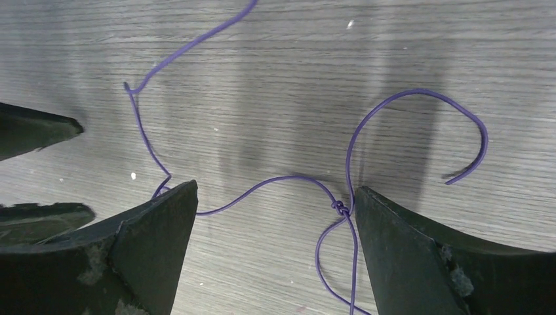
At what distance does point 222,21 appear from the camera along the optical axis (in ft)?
0.480

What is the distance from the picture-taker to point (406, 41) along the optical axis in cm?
12.3

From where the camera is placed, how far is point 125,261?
0.082 metres

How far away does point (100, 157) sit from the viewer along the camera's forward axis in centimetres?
20.9

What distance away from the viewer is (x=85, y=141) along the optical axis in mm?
208

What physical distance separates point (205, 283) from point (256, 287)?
44 mm

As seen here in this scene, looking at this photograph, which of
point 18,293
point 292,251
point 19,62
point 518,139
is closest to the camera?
point 18,293

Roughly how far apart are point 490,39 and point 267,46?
9.7cm

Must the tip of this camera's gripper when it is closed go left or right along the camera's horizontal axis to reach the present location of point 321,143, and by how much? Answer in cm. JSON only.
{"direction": "right", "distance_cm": 2.5}

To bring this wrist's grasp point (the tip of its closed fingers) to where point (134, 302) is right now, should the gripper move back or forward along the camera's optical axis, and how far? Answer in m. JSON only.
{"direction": "back", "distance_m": 0.062}

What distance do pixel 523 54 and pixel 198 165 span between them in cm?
17.1

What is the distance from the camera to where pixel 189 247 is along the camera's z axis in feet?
0.689

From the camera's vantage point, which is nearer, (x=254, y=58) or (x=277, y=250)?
(x=254, y=58)

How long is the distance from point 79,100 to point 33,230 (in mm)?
91

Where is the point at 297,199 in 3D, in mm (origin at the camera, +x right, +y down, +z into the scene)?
(10, 24, 167)

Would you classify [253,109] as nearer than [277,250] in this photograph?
Yes

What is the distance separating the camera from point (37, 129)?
0.179 metres

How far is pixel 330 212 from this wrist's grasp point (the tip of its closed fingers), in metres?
0.038

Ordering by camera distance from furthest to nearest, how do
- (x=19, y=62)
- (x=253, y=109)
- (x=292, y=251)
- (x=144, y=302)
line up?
(x=19, y=62) > (x=292, y=251) > (x=253, y=109) > (x=144, y=302)

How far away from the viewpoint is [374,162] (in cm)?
14.5

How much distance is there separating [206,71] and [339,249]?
129 millimetres

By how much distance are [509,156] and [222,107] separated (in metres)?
0.143

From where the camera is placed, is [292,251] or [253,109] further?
[292,251]

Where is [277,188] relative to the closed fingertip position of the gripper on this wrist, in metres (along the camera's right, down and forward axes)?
(0.002, 0.001, 0.019)

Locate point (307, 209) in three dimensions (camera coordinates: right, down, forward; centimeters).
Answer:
(1.7, 3.0, 16.7)

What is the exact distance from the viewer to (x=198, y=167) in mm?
182

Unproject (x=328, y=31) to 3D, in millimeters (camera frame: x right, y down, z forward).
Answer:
(23, -59, 132)
